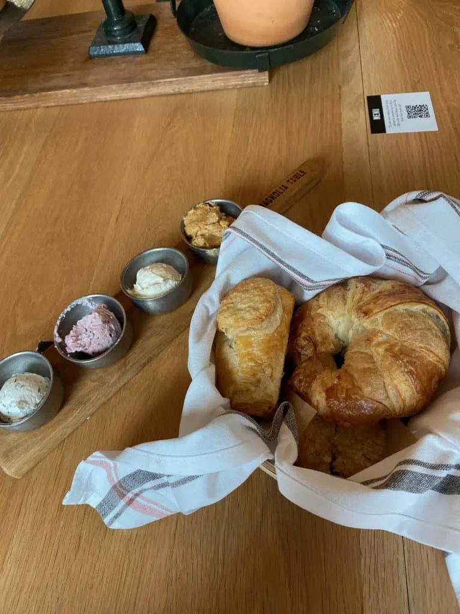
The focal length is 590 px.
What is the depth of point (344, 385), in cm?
44.5
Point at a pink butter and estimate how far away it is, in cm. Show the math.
Position in the image: (94, 333)
Edges: (67, 350), (116, 318)
Size in the image = sqrt((116 - 67)^2 + (350 - 318)^2) = 59 px
Actual size: about 5.3 cm
Distance from the camera = focal length * actual size / size in the image = 590 * 5.3 / 59 = 53.0 cm
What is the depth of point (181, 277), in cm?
56.7
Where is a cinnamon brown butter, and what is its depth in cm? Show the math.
Position in the image: (206, 225)
Edges: (193, 244), (218, 206)
Size in the image = sqrt((218 - 193)^2 + (244 - 206)^2) = 45 px
Actual size: about 4.6 cm
Distance from the camera = focal length * actual size / size in the image = 590 * 4.6 / 45 = 60.3 cm
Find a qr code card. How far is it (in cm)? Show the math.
Position in the image: (402, 113)
Edges: (369, 112), (433, 113)
Size in the image = sqrt((433 - 369)^2 + (113 - 112)^2) = 64 px
Actual size: about 7.7 cm
Distance from the camera = focal length * actual size / size in the image = 590 * 7.7 / 64 = 71.0 cm
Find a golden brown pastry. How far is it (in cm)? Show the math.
Position in the image: (369, 351)
Edges: (296, 364), (449, 334)
Size in the image = sqrt((449 - 296)^2 + (364 - 334)^2) = 156 px
Actual size: about 12.0 cm
Distance from the camera = focal length * actual size / size in the image = 590 * 12.0 / 156 = 45.4 cm
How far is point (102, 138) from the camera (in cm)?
77.2
